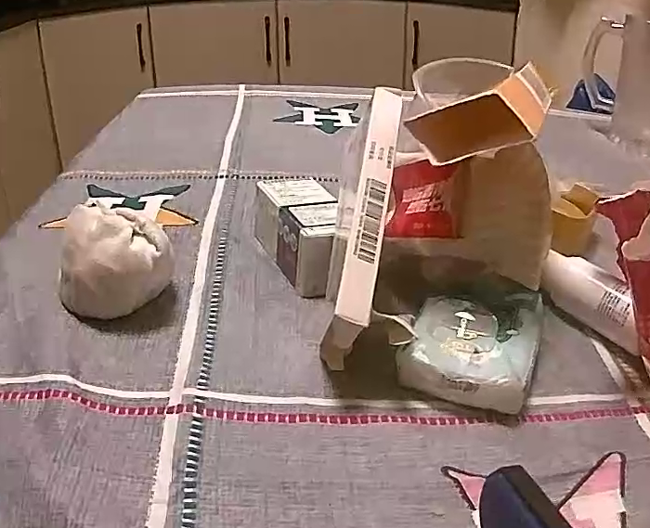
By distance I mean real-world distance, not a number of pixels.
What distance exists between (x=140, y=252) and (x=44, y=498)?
120mm

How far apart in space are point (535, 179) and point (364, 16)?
146.3cm

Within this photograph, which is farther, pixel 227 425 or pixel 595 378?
pixel 595 378

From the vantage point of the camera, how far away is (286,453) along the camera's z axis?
0.206 m

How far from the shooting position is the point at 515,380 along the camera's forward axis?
0.219 meters

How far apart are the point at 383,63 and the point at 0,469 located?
5.263ft

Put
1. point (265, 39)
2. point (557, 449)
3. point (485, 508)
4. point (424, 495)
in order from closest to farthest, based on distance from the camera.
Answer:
1. point (485, 508)
2. point (424, 495)
3. point (557, 449)
4. point (265, 39)

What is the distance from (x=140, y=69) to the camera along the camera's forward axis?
1.587 metres

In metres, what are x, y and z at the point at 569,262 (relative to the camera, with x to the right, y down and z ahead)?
(0.134, -0.003, 0.292)

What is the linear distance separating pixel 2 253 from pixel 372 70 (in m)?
1.465

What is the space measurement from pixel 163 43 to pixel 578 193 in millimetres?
1465

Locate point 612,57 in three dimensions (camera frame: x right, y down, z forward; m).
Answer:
(0.604, -0.426, 1.019)

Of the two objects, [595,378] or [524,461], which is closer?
[524,461]

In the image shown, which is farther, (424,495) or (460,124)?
(460,124)

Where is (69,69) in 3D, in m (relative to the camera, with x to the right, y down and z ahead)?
(-0.767, -0.619, 1.564)

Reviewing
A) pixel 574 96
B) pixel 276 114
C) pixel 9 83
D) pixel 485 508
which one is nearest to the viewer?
pixel 485 508

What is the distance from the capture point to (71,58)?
1548 millimetres

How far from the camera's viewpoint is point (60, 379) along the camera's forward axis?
22.5cm

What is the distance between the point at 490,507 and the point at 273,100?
56.9 cm

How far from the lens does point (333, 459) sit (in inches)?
8.03

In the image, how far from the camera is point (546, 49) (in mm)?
1345

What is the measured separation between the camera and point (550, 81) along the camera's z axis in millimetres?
1153

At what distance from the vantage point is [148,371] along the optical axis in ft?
0.776
